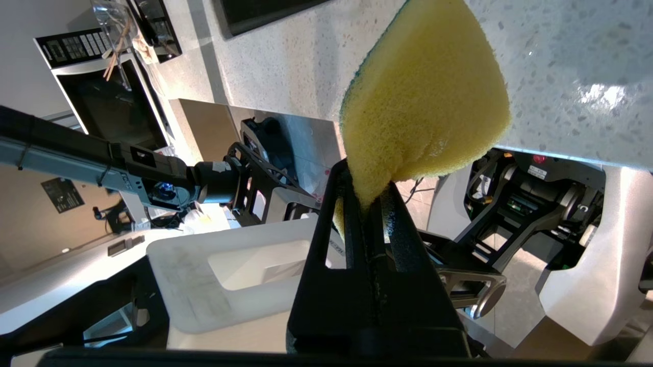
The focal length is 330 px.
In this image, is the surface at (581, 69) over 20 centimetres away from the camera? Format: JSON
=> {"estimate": false}
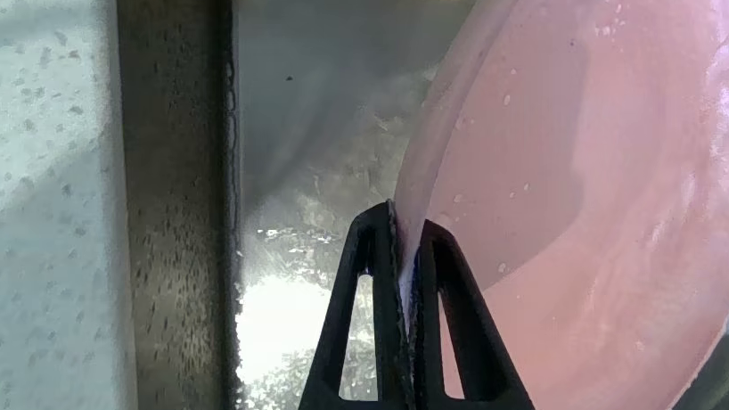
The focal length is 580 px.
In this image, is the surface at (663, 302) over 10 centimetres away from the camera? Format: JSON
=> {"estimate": true}
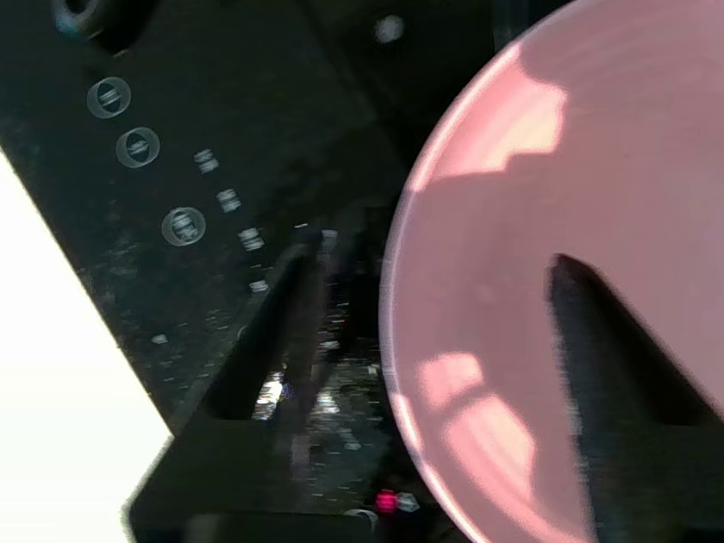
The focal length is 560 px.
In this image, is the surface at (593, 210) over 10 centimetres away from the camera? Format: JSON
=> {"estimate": true}
